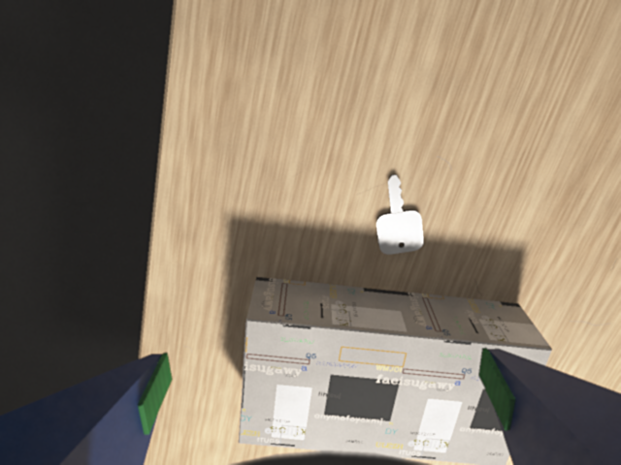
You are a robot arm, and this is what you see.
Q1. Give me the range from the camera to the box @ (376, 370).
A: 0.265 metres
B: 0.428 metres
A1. A

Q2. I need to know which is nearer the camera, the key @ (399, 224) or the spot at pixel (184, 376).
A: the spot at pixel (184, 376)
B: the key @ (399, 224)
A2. B

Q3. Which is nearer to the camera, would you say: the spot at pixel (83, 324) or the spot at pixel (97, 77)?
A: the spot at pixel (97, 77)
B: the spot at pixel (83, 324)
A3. A

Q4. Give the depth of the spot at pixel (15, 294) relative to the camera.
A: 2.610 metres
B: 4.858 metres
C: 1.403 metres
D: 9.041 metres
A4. C

